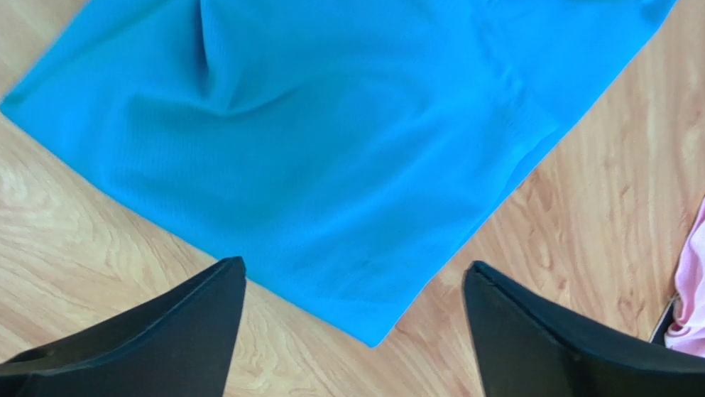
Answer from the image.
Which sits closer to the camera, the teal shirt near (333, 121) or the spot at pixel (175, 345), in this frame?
the spot at pixel (175, 345)

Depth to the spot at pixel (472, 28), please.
about 0.219 m

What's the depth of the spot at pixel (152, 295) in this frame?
about 0.206 m

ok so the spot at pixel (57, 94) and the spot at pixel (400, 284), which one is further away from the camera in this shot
the spot at pixel (400, 284)

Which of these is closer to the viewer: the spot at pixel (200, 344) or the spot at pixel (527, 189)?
the spot at pixel (200, 344)

